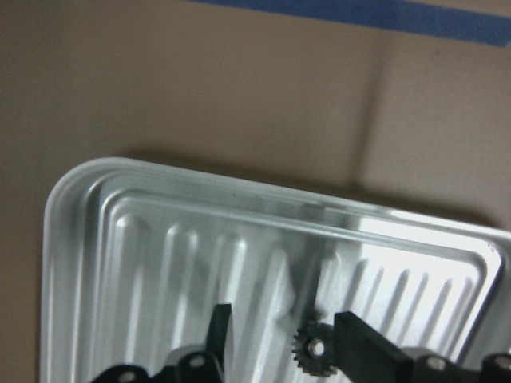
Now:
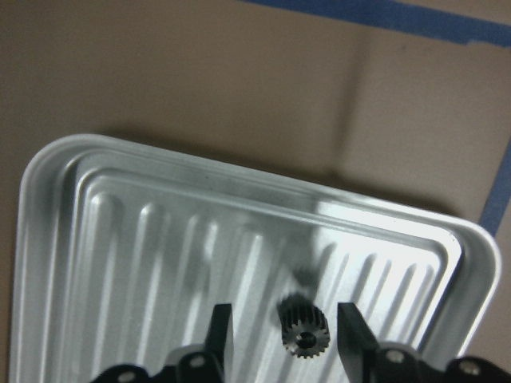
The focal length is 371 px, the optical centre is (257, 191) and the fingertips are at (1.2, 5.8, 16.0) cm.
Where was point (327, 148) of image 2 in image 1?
[351, 160]
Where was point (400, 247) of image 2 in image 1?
[437, 260]
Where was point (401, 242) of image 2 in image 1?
[437, 254]
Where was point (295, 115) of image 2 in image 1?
[317, 127]
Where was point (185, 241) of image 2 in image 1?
[213, 261]
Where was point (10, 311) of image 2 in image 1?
[38, 338]
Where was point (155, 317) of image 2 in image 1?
[184, 338]
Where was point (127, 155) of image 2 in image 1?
[151, 176]
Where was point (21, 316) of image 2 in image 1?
[49, 343]
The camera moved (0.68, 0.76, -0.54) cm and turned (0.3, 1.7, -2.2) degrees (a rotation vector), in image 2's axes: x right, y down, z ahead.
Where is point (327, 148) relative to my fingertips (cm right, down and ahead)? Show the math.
In image 1: (351, 160)
Lens distortion: small
Corrected for the turn = (351, 160) rotated by (-0.3, -1.7, 2.2) degrees = (340, 166)
Shift in y = 166 - 148 = 18 px
Pixels from centre = 166 - 191 = -25 px
Depth = (focal length * move down - pixels from centre * move ahead) / shift = (371 * 0.76 - (-25) * (-0.54)) / 18 = (281.96 - 13.5) / 18 = 268.46 / 18 = 14.9 cm
Right of the camera = (x - centre x) * depth / focal length = (327 - 257) * 14.9 / 371 = 2.8 cm
Down from the camera = (y - centre y) * depth / focal length = (148 - 191) * 14.9 / 371 = -1.7 cm
From the fingertips = (right, down, depth) - fingertips = (2.8, -1.7, 14.9) - (1.2, 5.8, 16.0) = (1.6, -7.5, -1.1) cm
If I closed now, would that point be between the fingertips? no
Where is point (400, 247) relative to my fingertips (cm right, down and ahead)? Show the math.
In image 1: (437, 260)
Lens distortion: small
Corrected for the turn = (437, 260) rotated by (-0.3, -1.7, 2.2) degrees = (421, 268)
Shift in x = 421 - 400 = 21 px
Pixels from centre = 421 - 257 = 164 px
Depth = (focal length * move right - pixels from centre * move ahead) / shift = (371 * 0.68 - 164 * (-0.54)) / 21 = (252.28 - (-88.56)) / 21 = 340.84 / 21 = 16.2 cm
Right of the camera = (x - centre x) * depth / focal length = (400 - 257) * 16.2 / 371 = 6.2 cm
Down from the camera = (y - centre y) * depth / focal length = (247 - 191) * 16.2 / 371 = 2.4 cm
From the fingertips = (right, down, depth) - fingertips = (6.2, 2.4, 16.2) - (1.2, 5.8, 16.0) = (5.0, -3.4, 0.2) cm
If I closed now, would that point be between the fingertips? no
